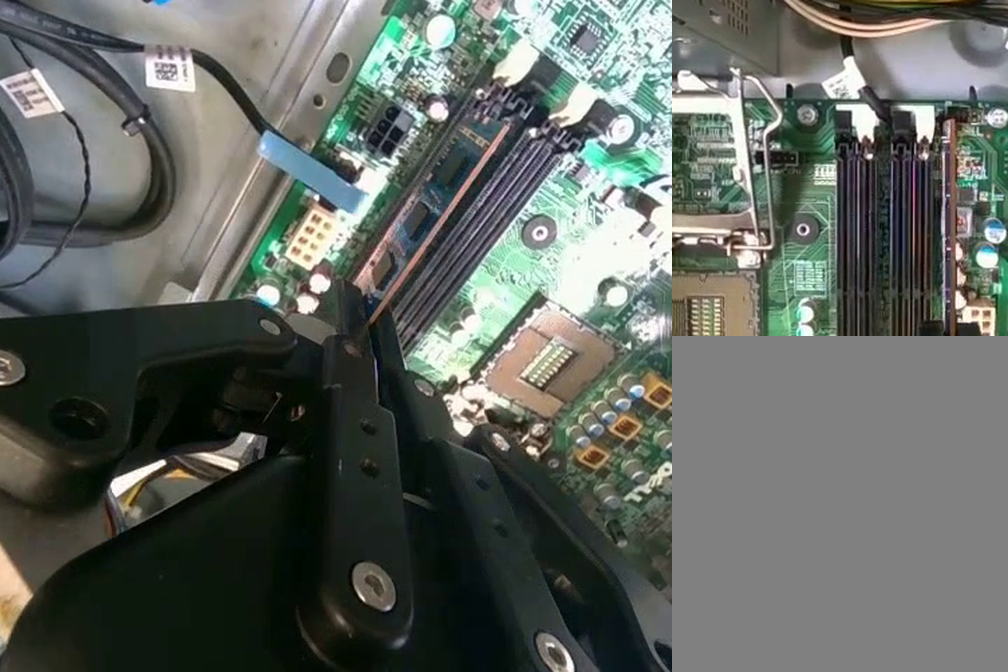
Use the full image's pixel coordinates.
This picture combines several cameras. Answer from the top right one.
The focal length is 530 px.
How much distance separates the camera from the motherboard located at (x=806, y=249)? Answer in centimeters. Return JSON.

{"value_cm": 20.6}

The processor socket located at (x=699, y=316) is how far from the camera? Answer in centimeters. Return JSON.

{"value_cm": 21.0}

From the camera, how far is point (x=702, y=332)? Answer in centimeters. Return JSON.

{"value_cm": 21.1}

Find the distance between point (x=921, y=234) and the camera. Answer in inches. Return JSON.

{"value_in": 7.6}

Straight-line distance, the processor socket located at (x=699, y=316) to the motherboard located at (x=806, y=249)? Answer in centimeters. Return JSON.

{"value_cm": 4.8}

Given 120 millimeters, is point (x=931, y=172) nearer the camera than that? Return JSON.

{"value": false}

